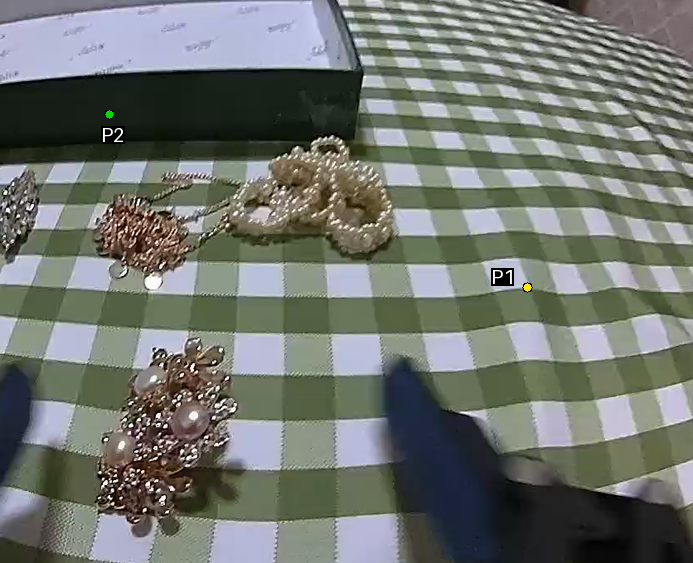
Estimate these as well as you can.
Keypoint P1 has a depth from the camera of 17.6 centimeters.
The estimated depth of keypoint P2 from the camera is 19.3 centimeters.
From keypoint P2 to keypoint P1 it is 18.3 centimeters.
